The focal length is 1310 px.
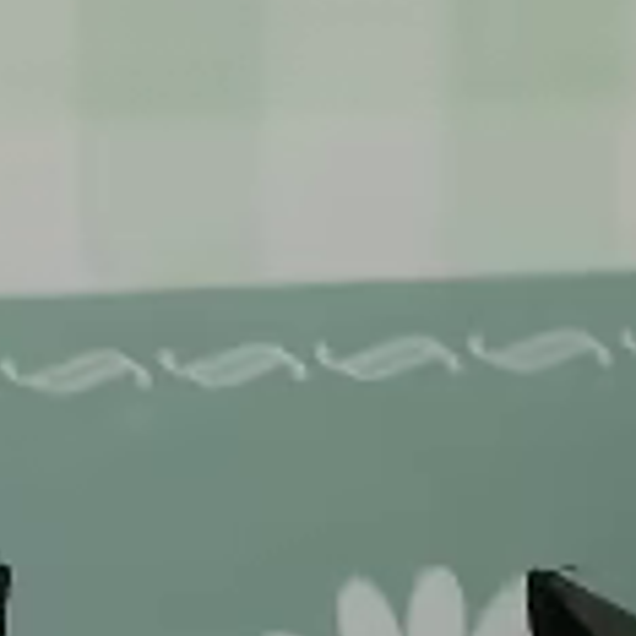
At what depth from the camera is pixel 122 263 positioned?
290 mm

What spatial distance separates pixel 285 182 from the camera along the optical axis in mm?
291

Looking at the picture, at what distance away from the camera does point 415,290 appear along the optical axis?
297mm

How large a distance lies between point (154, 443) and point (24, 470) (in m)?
0.030

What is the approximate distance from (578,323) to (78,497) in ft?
0.399

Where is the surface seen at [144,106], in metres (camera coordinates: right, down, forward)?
(-0.038, -0.046, 0.285)

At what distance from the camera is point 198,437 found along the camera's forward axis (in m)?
0.297

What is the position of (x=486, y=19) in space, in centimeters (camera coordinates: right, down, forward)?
(3.6, -6.5, 28.9)

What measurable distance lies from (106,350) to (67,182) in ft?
0.125

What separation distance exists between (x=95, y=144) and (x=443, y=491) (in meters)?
0.112

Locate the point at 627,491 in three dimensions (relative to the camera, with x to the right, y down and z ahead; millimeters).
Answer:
(74, 41, 311)

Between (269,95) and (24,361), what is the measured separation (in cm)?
8.0

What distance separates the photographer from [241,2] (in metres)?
0.284

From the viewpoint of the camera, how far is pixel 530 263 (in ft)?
0.981

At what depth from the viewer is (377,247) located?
0.968 feet

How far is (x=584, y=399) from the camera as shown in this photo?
1.003 ft

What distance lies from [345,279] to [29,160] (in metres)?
0.074

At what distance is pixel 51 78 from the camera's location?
0.282 metres
